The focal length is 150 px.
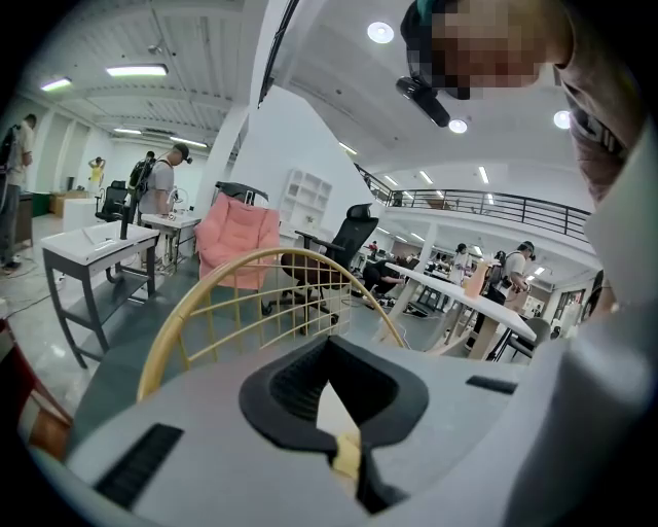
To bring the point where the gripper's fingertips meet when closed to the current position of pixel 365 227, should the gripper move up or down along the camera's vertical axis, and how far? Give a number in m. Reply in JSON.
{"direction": "up", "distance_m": 0.335}

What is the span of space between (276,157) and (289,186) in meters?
0.66

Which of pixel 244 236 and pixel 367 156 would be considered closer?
pixel 244 236

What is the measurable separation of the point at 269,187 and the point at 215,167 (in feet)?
4.05

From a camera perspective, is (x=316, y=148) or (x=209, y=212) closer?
(x=209, y=212)

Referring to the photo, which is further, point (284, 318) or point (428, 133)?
point (428, 133)

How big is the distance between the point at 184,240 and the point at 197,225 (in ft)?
3.15

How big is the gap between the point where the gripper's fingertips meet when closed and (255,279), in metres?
1.12

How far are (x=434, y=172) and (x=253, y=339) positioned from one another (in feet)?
28.48

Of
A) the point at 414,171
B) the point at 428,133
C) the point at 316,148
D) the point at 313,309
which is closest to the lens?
the point at 313,309

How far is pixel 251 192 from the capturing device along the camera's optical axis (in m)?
1.73

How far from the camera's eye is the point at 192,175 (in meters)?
3.20

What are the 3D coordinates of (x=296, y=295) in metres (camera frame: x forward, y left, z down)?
(1.479, 0.301, 0.344)

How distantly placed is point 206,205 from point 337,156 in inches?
117.89

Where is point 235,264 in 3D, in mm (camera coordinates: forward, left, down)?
(153, 99, 3)

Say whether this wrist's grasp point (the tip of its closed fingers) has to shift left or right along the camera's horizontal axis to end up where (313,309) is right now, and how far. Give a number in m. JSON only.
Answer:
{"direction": "left", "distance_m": 0.155}

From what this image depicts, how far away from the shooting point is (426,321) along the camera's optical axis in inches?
86.38

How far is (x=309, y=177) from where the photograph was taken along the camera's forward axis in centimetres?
305.8

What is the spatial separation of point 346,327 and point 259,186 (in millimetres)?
2889

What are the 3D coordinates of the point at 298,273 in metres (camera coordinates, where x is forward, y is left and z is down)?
(1.073, 0.202, 0.087)

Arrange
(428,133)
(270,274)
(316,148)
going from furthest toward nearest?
1. (428,133)
2. (316,148)
3. (270,274)

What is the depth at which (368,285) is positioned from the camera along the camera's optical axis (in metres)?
2.77

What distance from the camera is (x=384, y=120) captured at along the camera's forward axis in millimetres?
4542

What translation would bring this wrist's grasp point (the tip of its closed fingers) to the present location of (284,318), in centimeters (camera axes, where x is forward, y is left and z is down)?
(113.5, 37.4, 43.7)

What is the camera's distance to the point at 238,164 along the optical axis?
7.835ft

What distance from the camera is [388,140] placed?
544.3 centimetres

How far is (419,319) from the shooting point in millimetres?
2205
